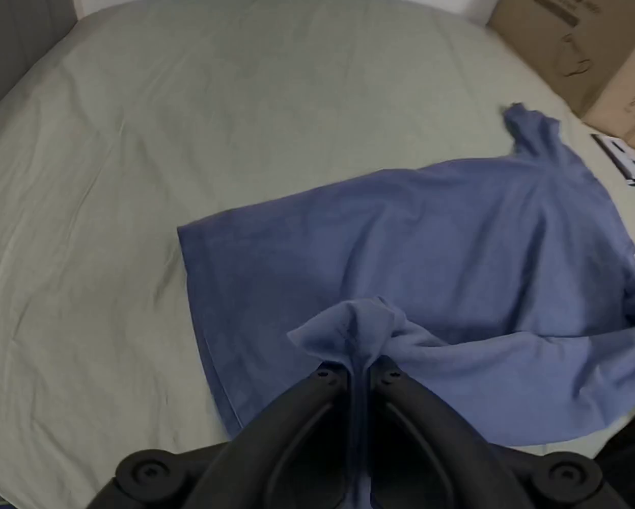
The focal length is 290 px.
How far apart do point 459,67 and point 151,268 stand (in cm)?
60.1

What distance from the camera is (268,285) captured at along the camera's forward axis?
0.705 ft

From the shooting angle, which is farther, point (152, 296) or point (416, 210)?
point (416, 210)

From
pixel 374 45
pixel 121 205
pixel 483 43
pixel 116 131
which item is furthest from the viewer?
pixel 483 43

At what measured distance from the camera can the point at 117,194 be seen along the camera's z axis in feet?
0.802

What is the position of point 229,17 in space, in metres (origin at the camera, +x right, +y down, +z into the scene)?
(-0.205, -0.485, 0.454)

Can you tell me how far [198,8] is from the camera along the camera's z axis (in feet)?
1.586

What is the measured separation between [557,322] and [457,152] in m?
0.227

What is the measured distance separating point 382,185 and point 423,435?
0.241m

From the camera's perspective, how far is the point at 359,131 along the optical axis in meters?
0.305

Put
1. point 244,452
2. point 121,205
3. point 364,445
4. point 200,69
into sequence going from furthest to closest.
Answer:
point 200,69
point 121,205
point 364,445
point 244,452

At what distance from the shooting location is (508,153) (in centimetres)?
32.7

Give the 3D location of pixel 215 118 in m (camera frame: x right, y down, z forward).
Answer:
(-0.122, -0.152, 0.297)

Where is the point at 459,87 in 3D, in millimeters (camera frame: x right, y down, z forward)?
(234, -284, 394)

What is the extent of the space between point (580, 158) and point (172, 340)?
2.049ft

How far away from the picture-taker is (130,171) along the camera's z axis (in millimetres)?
257

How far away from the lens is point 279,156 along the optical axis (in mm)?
277

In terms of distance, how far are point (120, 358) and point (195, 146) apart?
0.697ft

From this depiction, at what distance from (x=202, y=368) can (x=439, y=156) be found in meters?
0.317

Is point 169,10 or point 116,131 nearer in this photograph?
point 116,131

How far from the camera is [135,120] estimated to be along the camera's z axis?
29.1cm

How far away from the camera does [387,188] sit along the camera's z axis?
26.8 cm
